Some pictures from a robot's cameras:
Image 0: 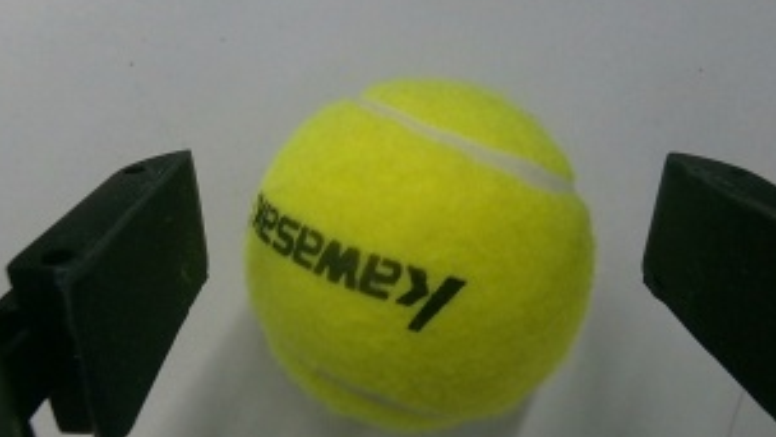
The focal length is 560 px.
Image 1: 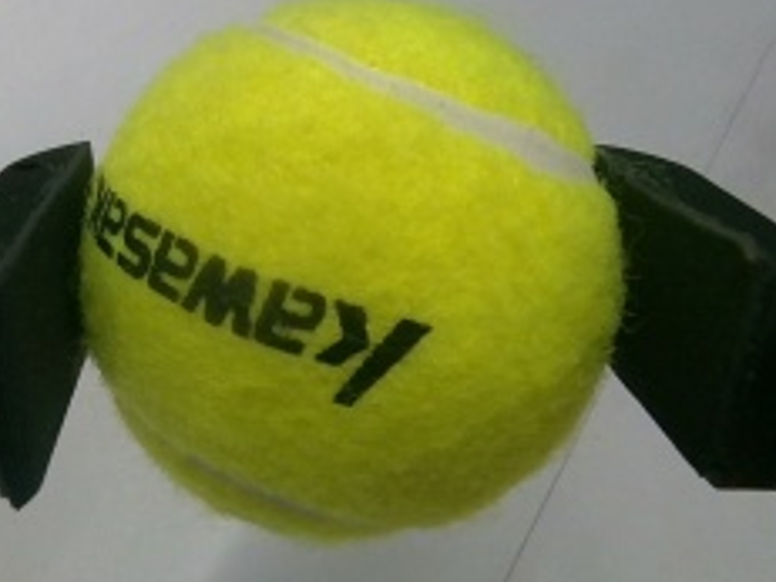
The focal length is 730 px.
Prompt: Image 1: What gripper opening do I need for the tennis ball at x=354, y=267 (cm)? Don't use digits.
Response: Seven centimetres.

